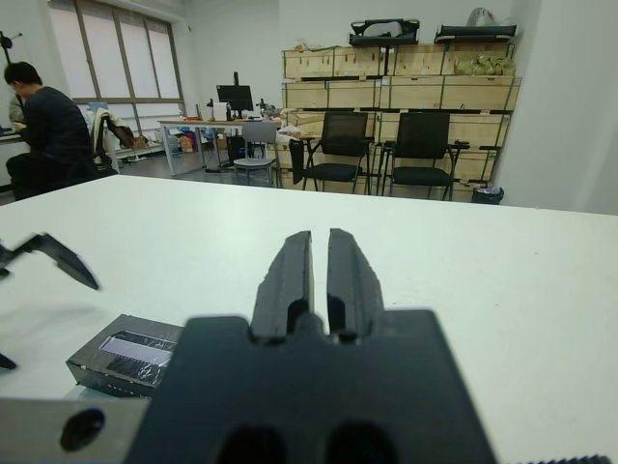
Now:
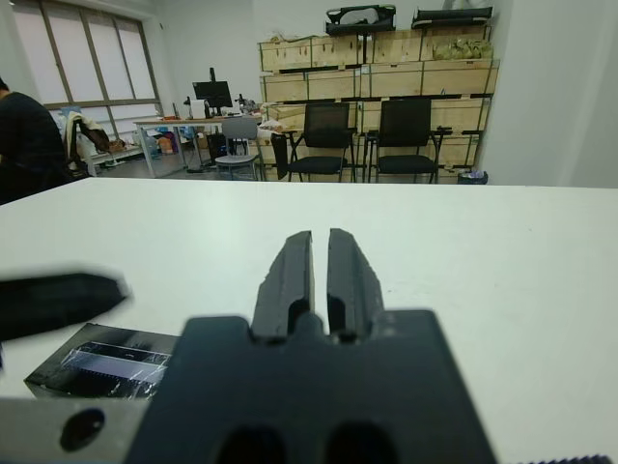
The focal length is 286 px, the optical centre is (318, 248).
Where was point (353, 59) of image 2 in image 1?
[375, 70]
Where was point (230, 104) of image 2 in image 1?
[251, 108]
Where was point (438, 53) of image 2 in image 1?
[460, 68]
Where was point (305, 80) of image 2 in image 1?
[326, 89]
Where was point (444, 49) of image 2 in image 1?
[466, 65]
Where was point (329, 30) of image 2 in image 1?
[353, 41]
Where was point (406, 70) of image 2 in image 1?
[426, 83]
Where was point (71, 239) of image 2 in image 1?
[98, 232]
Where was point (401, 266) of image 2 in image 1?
[405, 278]
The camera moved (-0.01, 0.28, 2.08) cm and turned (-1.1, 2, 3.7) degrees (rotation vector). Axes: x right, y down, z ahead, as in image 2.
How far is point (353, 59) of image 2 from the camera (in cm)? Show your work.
Same point in image 1: (375, 70)
Lens distortion: small
Without the rotation = (375, 70) rotated by (1.1, -2, -3.7) degrees = (354, 60)
Parallax in x = 354 - 353 = 1 px, too small to triangulate
Estimated depth ≈ 277.9 cm
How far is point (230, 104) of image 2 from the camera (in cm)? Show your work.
Same point in image 1: (251, 108)
Lens distortion: small
Without the rotation = (251, 108) rotated by (1.1, -2, -3.7) degrees = (230, 105)
Parallax in y = 105 - 104 = 1 px, too small to triangulate
Estimated depth ≈ 387.2 cm
